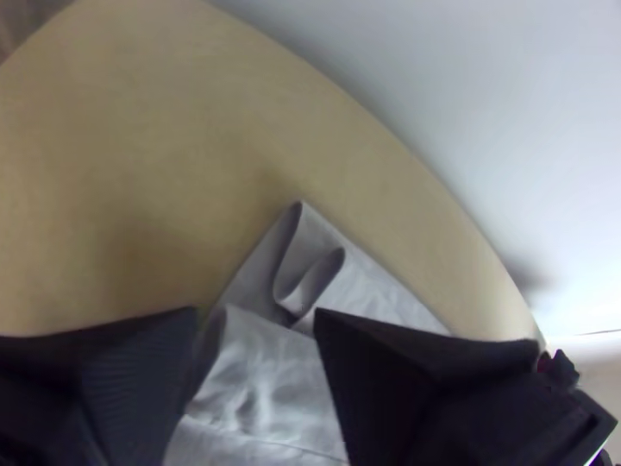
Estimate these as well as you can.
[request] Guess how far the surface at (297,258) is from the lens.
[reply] 178 millimetres
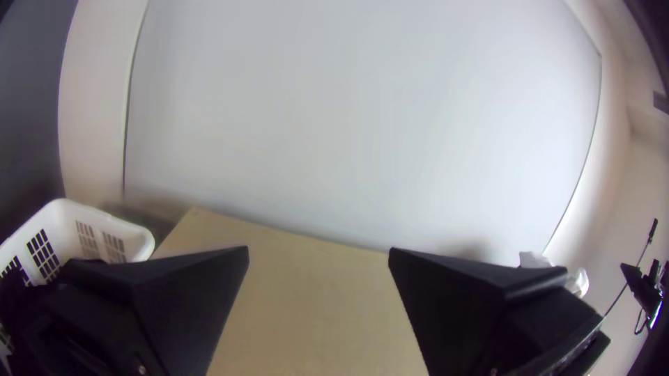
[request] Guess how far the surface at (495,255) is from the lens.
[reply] 786 millimetres
